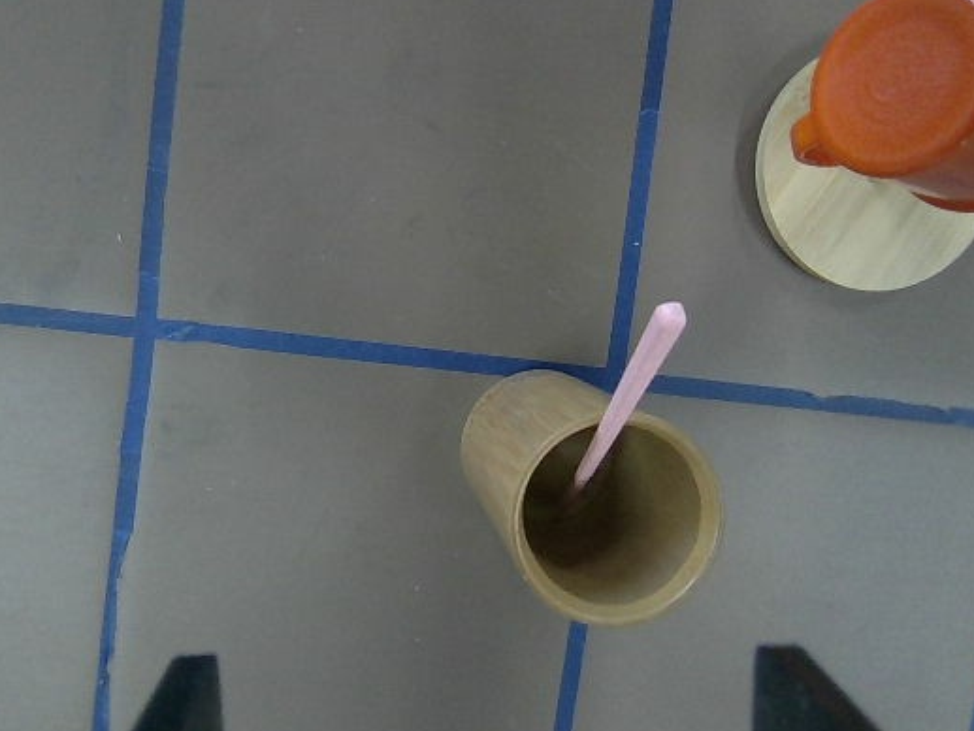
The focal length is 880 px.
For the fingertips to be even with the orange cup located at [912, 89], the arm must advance 0.15 m.
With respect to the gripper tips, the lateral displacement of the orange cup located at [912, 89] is 0.15 m to the right.
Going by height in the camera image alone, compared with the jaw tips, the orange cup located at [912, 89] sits higher.
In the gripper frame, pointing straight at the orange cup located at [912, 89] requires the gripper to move up.
